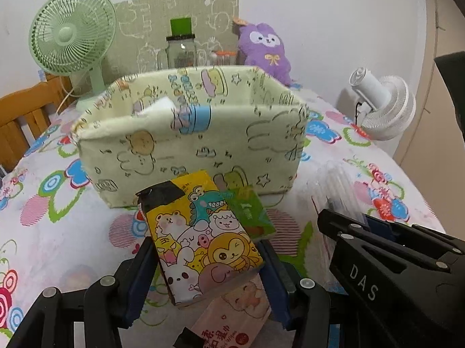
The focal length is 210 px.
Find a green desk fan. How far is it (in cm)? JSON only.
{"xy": [69, 42], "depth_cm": 27.9}
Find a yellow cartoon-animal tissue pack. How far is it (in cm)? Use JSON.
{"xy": [208, 255], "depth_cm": 9.8}
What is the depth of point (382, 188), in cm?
20.5
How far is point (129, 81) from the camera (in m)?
0.24
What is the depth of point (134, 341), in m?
0.11
